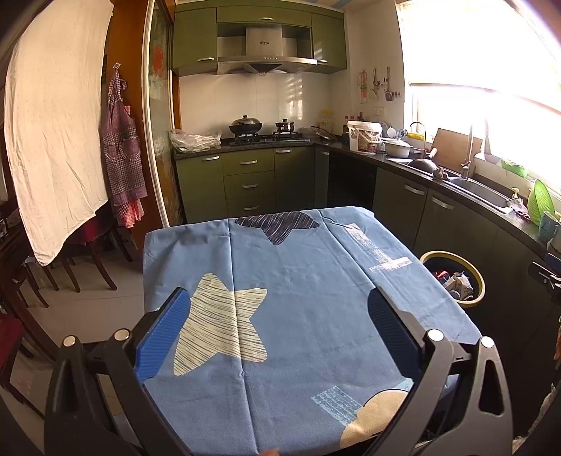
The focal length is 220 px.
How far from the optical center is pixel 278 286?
400 millimetres

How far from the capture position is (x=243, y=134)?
1896mm

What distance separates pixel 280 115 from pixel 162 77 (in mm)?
1380

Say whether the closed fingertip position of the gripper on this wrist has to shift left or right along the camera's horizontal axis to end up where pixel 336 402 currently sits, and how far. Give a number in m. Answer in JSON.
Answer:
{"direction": "right", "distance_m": 0.073}

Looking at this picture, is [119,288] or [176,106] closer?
[119,288]

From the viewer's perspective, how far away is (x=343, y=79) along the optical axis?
1.858 meters

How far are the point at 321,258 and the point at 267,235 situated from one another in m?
0.160

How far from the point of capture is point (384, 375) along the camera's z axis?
0.727ft

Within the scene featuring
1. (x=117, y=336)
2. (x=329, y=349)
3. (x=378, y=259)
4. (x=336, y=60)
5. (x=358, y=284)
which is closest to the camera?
(x=117, y=336)

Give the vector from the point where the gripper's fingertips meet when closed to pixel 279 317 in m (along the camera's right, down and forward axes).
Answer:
(0.003, 0.109, 0.203)

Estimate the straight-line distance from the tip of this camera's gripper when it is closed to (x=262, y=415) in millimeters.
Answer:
199

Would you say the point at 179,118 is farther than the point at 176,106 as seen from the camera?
Yes

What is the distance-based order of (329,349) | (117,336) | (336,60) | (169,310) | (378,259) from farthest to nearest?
(336,60) → (378,259) → (329,349) → (169,310) → (117,336)

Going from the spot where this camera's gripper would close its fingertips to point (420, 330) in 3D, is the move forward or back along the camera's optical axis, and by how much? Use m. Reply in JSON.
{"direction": "back", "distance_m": 0.064}

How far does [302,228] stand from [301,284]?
21.2cm

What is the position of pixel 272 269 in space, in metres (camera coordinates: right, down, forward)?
(-0.012, 0.081, 0.446)

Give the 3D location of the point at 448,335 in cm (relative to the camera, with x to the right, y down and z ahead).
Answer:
(29.3, 18.1, 24.9)

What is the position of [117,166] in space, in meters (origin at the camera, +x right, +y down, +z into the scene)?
(-0.948, -0.373, 0.969)

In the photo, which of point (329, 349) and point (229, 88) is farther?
point (229, 88)

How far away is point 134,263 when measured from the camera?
1.580 m

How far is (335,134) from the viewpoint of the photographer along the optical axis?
2.256 m

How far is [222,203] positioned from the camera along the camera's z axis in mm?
1947

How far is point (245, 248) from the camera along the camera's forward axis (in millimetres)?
512

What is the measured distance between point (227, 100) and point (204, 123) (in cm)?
34.5

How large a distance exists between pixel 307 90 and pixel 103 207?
237.0cm

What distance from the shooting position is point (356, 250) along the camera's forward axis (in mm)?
490

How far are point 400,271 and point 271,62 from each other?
205.8 centimetres
